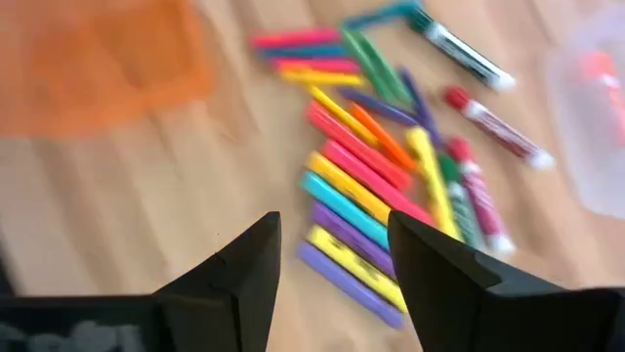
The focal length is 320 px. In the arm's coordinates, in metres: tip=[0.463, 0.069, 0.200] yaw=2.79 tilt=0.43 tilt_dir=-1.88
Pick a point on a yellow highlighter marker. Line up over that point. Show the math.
Yellow highlighter marker: at (333, 247)
Going straight down, the gripper lands at: (325, 206)
Gap right in the image ~ 0.007 m
Gap up in the image ~ -0.037 m
Image right, in the arm's axes = (cos(yaw), sin(yaw)) = (cos(2.79), sin(2.79)) = (-0.939, 0.344)
Image up, in the arm's axes = (-sin(yaw), cos(yaw)) = (-0.344, -0.939)
Move = gap right * image right + gap up * image up = 0.007 * (-0.939, 0.344) + (-0.037) * (-0.344, -0.939) = (0.006, 0.037) m
Target = tip + move = (0.463, 0.069) + (0.006, 0.037) = (0.469, 0.106) m
Length of the move = sqrt(0.006**2 + 0.037**2) = 0.037 m
Lined up to begin with (within 0.02 m)? 0.037 >= 0.02, so no
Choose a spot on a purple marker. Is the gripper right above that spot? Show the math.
Purple marker: at (322, 264)
Going straight down, the gripper lands at: (325, 206)
Gap right in the image ~ -0.003 m
Gap up in the image ~ -0.052 m
Image right, in the arm's axes = (cos(yaw), sin(yaw)) = (cos(2.79), sin(2.79)) = (-0.939, 0.344)
Image up, in the arm's axes = (-sin(yaw), cos(yaw)) = (-0.344, -0.939)
Move = gap right * image right + gap up * image up = -0.003 * (-0.939, 0.344) + (-0.052) * (-0.344, -0.939) = (0.021, 0.048) m
Target = tip + move = (0.463, 0.069) + (0.021, 0.048) = (0.484, 0.117) m
Length of the move = sqrt(0.021**2 + 0.048**2) = 0.052 m
Lined up (within 0.02 m)? 0.052 >= 0.02, so no
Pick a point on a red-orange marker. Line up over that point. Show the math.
Red-orange marker: at (397, 177)
Going straight down, the gripper lands at: (325, 206)
Gap right in the image ~ 0.068 m
Gap up in the image ~ 0.028 m
Image right, in the arm's axes = (cos(yaw), sin(yaw)) = (cos(2.79), sin(2.79)) = (-0.939, 0.344)
Image up, in the arm's axes = (-sin(yaw), cos(yaw)) = (-0.344, -0.939)
Move = gap right * image right + gap up * image up = 0.068 * (-0.939, 0.344) + 0.028 * (-0.344, -0.939) = (-0.073, -0.003) m
Target = tip + move = (0.463, 0.069) + (-0.073, -0.003) = (0.390, 0.066) m
Length of the move = sqrt((-0.073)**2 + (-0.003)**2) = 0.073 m
Lined up to begin with (within 0.02 m)? 0.073 >= 0.02, so no
